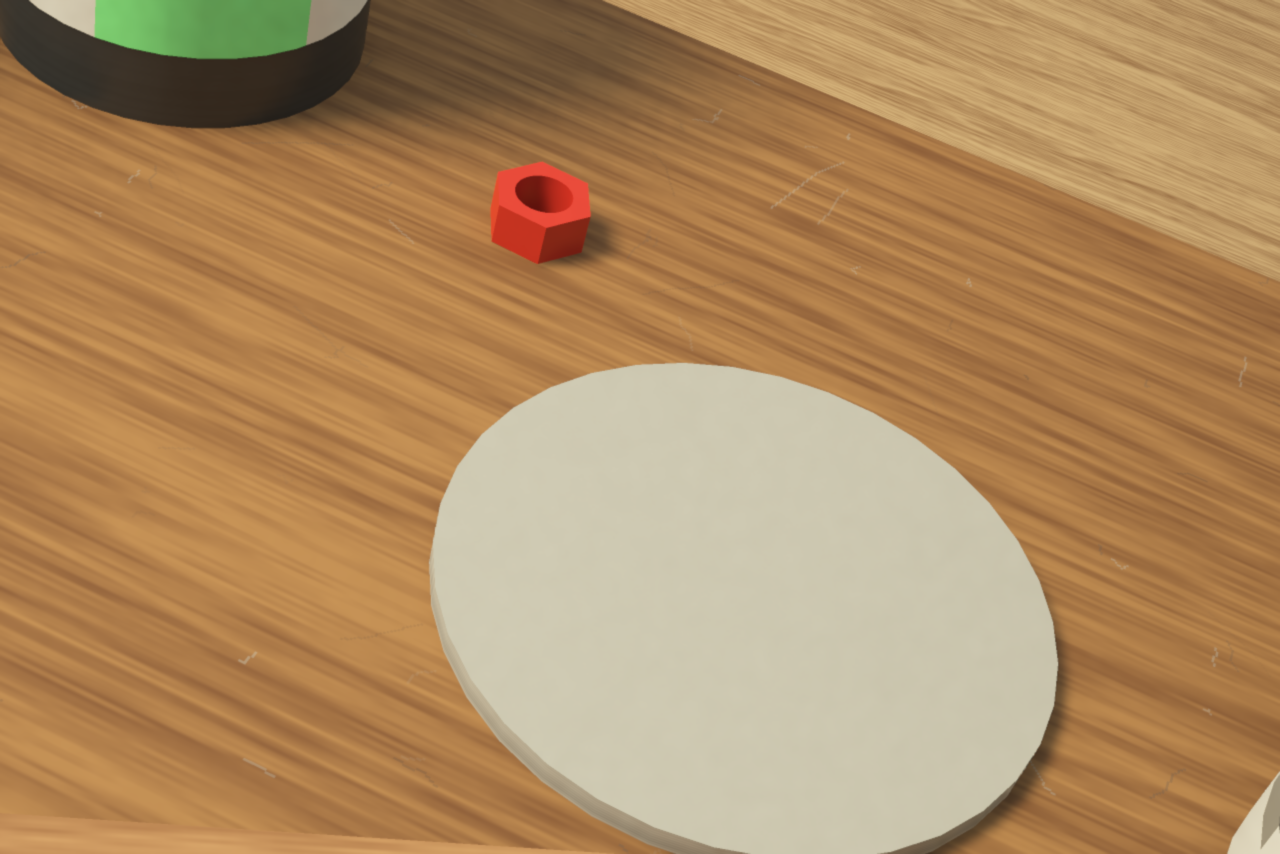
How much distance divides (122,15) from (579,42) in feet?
0.322

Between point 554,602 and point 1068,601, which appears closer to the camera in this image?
point 554,602

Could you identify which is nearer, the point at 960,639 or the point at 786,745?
the point at 786,745

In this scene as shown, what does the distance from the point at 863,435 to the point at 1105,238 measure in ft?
0.301

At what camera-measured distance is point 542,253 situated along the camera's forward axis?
34.0 centimetres

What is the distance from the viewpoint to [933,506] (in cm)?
31.4

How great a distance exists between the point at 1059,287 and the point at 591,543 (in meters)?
0.124

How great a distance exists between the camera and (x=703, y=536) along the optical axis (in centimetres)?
29.8

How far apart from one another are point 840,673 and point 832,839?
0.029 m

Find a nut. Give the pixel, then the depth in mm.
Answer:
(539, 212), 338 mm

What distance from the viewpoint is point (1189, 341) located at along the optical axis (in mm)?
367

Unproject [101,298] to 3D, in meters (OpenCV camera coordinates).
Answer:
(-0.086, -0.020, 0.312)

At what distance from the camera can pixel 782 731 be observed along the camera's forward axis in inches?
10.80

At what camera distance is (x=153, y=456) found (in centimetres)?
29.1

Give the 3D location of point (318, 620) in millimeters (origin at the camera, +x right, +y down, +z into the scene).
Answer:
(-45, 27, 276)

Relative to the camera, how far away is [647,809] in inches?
10.24

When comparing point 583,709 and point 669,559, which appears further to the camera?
point 669,559

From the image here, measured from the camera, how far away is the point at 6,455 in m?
0.285
